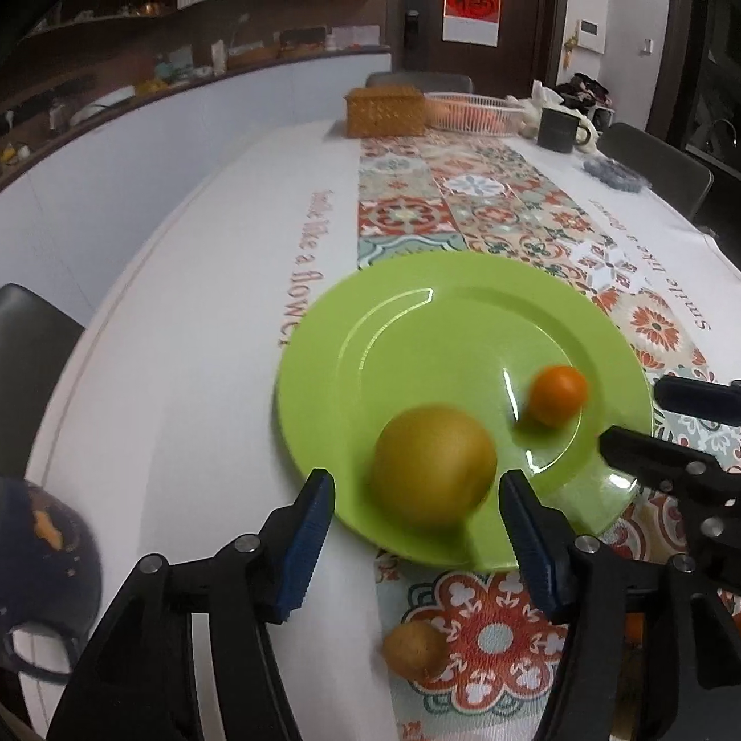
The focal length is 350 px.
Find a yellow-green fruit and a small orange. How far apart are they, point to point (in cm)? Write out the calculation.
Yellow-green fruit: pixel (435, 461), depth ≈ 12.1 cm
Small orange: pixel (558, 392), depth ≈ 16.9 cm
Offset in the image plane ≈ 7.0 cm
Depth offset = 16.9 - 12.1 = 4.8 cm
Distance = sqrt(offset in the image plane^2 + depth offset^2) = sqrt(7.0^2 + 4.8^2) = 8.5 cm
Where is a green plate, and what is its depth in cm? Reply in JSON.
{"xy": [463, 330], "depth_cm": 22.6}
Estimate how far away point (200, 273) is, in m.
0.28
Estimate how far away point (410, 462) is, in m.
0.13
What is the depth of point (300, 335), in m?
0.20
